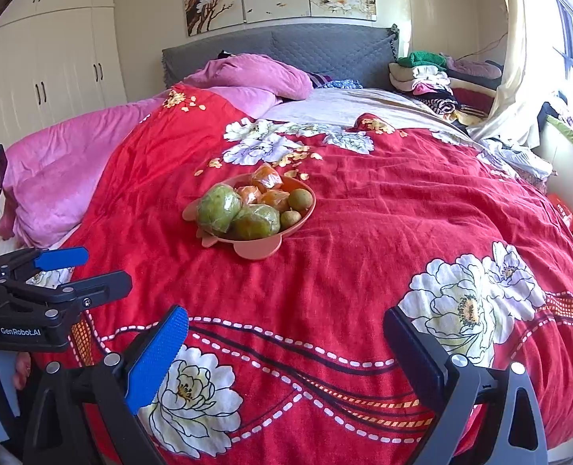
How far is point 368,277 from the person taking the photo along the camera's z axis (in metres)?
0.197

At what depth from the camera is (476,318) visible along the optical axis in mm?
137

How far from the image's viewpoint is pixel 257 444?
111 mm

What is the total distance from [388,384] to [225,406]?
0.111m

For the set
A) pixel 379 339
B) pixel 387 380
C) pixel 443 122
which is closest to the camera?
pixel 387 380

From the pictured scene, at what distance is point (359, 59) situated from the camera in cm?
158.8

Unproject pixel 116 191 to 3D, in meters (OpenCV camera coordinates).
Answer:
(-0.326, -0.082, 0.381)

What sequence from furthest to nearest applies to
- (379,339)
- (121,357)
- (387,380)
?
(379,339), (387,380), (121,357)

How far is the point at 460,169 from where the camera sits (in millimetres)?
344

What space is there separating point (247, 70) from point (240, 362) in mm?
1032

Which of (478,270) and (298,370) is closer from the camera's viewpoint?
(298,370)

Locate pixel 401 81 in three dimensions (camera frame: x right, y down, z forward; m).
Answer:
(0.875, -1.161, 1.446)

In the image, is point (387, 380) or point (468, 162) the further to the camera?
point (468, 162)

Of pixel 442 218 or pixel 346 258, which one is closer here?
pixel 346 258

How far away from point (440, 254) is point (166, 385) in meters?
0.260

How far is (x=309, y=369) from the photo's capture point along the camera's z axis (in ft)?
0.478

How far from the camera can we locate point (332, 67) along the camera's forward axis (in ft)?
5.469

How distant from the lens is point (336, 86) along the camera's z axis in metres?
1.604

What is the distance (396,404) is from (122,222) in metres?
0.393

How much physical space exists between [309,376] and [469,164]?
0.474 m

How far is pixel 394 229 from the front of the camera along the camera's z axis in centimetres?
23.3

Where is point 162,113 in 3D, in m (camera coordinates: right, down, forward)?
(-0.276, -0.271, 0.448)

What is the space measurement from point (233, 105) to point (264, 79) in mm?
400
